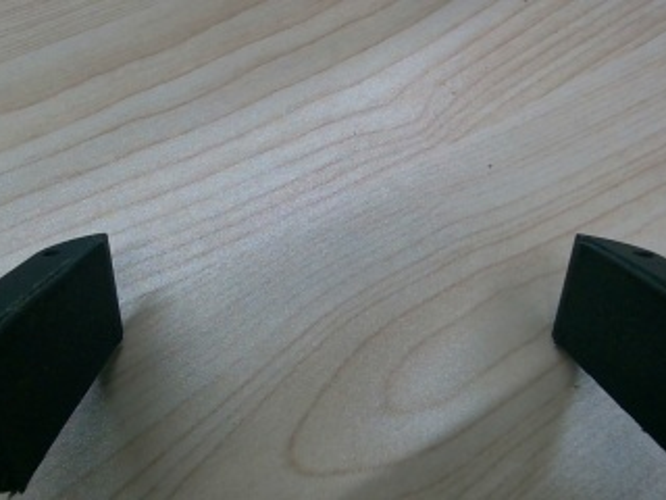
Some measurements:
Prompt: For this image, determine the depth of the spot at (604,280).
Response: About 8.9 centimetres.

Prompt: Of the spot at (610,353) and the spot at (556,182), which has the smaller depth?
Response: The spot at (610,353).

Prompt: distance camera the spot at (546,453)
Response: About 12.7 centimetres.

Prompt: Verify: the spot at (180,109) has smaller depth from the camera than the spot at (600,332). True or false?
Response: False.

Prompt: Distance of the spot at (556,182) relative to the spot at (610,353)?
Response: About 8.4 centimetres.

